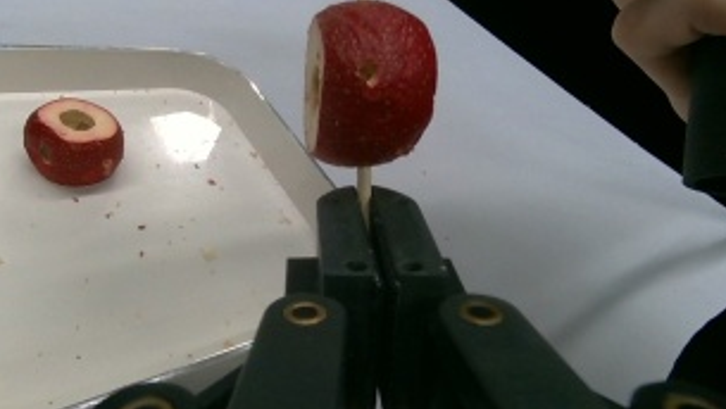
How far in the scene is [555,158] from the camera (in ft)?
1.158

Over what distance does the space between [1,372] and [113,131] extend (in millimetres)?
84

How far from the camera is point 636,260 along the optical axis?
0.295 meters

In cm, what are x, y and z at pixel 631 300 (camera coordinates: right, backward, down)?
(12.9, -26.4, 4.7)

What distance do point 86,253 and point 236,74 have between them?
11.5cm

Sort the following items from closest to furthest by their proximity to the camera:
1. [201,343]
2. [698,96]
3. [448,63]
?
1. [698,96]
2. [201,343]
3. [448,63]

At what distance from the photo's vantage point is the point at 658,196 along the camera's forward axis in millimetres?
370

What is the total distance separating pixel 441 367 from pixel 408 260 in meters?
0.017

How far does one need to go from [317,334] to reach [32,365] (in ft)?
0.335

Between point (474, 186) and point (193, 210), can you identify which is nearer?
point (193, 210)

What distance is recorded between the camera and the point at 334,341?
6.5cm

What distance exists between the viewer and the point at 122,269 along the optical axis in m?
0.155

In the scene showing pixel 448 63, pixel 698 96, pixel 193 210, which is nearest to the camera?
pixel 698 96

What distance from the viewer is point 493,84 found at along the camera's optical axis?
0.409 metres

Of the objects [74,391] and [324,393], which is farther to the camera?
[74,391]

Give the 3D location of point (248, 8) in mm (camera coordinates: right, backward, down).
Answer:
(-77, -340, -132)

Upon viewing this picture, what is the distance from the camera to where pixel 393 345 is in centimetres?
7.7

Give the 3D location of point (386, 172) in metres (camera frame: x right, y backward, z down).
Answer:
(0.011, -0.262, -0.016)

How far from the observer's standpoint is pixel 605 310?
25.0 cm

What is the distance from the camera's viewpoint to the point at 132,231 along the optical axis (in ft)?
0.547

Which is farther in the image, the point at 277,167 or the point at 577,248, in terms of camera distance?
the point at 577,248

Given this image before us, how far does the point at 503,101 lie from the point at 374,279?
1.118ft

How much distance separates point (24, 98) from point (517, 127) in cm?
29.6
